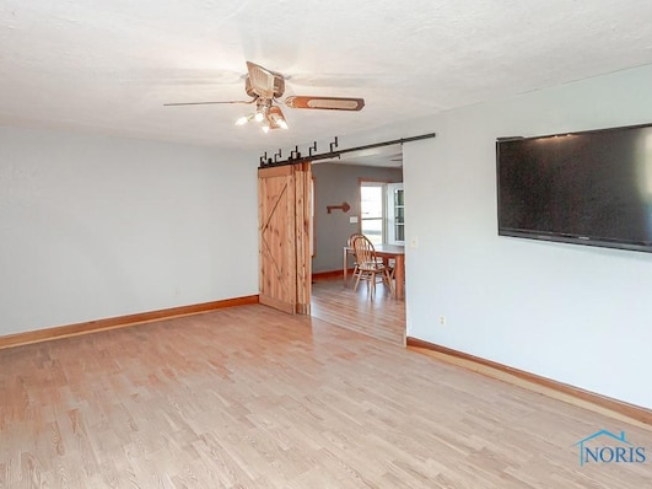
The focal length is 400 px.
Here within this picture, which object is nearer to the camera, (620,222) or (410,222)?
(620,222)

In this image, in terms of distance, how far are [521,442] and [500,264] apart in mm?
1434

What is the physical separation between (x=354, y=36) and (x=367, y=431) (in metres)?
2.34

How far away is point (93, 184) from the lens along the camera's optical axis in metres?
4.71

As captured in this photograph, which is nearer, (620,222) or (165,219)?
(620,222)

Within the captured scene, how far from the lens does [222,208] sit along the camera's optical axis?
229 inches

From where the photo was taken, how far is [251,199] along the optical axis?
242 inches

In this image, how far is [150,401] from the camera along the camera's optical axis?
2972 millimetres

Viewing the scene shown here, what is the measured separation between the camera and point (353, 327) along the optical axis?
4.87 metres

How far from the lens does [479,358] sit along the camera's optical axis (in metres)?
3.56

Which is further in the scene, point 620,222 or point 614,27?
point 620,222

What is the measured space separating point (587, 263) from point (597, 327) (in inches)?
18.0

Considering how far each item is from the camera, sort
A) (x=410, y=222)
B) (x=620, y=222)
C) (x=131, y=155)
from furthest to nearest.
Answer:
(x=131, y=155) → (x=410, y=222) → (x=620, y=222)

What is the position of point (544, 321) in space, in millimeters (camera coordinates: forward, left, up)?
(3143, -1701, -598)

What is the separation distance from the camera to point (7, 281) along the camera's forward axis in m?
4.19

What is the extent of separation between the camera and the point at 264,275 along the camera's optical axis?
20.1 ft

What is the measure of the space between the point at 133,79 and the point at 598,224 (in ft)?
10.8

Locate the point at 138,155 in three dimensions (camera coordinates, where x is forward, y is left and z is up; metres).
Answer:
(5.02, 2.40, 1.14)

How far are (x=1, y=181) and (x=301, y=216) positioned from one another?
3380 millimetres

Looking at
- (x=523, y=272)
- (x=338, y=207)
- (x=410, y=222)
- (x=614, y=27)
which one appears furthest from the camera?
(x=338, y=207)

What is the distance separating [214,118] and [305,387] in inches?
104

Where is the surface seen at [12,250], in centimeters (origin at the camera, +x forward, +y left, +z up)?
(422, 338, -6)

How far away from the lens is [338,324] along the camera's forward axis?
499 cm
